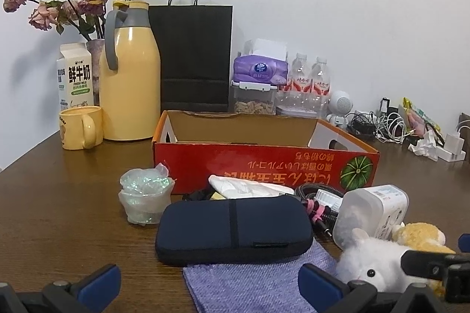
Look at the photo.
Operator: Panning a tight window horizontally from the white-and-yellow plush hamster located at x=376, y=265 toward the navy pouch located at x=233, y=230: is that a pan to the left or right?
A) left
B) right
Robot: A) left
Operator: If a robot used the white-and-yellow plush hamster located at x=376, y=265's position as its estimate of where the white packet located at x=246, y=187 is, which way would that estimate be off in the image, right or left?
A) right
B) left
Robot: A) right
Operator: Imagine walking toward the camera from a point far beyond both objects along its line of sight. Which would you reach first, the yellow jug located at x=130, y=75 or the navy pouch located at x=233, y=230?
A) the navy pouch
B) the yellow jug
Robot: B) the yellow jug
